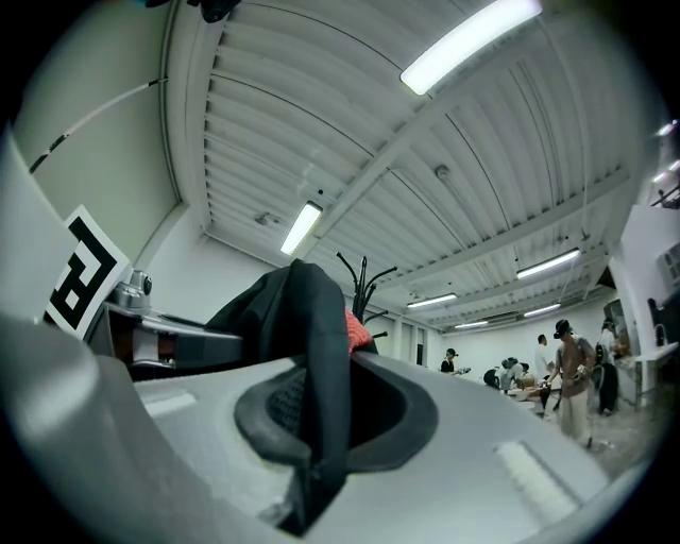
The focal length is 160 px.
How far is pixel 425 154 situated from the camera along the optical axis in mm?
1215

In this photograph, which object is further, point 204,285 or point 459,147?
point 204,285

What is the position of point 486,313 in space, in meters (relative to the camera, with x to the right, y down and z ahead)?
(4.610, 1.395, 3.992)

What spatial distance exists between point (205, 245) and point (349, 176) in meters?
3.153

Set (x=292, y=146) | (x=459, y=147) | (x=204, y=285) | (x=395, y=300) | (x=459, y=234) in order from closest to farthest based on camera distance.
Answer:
(x=459, y=147)
(x=292, y=146)
(x=459, y=234)
(x=204, y=285)
(x=395, y=300)

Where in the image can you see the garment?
[292, 318]

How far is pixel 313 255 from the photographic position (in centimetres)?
310.7

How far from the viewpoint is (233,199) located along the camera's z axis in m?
2.091

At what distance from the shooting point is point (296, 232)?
1958 millimetres

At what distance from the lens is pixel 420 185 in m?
1.504

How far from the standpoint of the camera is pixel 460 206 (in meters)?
1.581

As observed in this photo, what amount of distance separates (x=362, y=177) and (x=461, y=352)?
6.680 m

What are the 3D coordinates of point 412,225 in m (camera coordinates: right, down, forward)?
(0.966, -0.601, 2.023)

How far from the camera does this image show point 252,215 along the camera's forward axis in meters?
2.362

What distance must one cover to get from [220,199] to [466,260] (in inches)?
158.17

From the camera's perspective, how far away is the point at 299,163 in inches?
60.24

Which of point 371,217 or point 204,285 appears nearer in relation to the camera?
point 371,217

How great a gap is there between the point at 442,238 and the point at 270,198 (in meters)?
2.520
